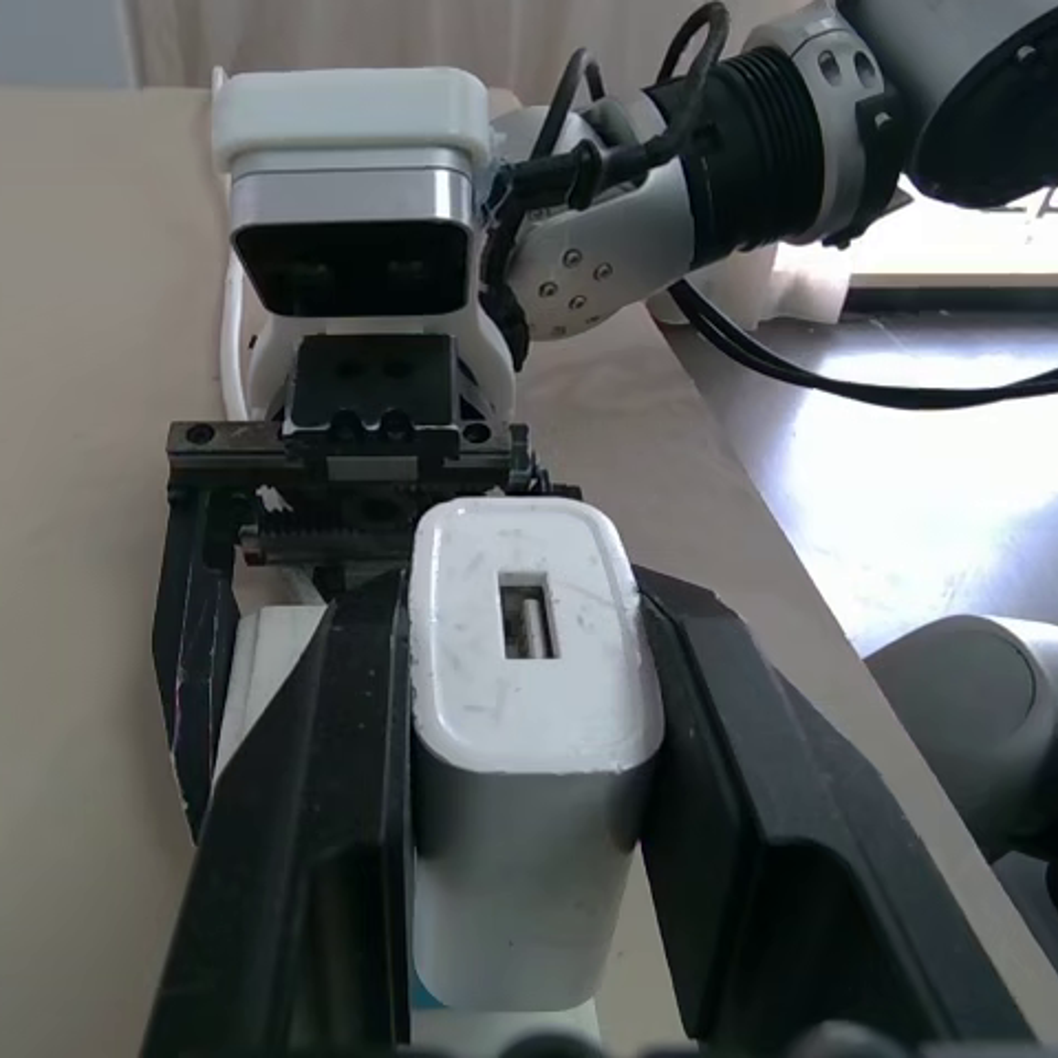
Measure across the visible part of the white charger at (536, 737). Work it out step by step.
Actual span ~ 5.7 cm
Edge pixels: (533, 497), (540, 1008)
Apparent span = sqrt((540 - 533)**2 + (1008 - 497)**2) = 511 px
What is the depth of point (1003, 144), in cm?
23.9
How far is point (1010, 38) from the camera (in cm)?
22.2
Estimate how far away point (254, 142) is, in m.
0.135
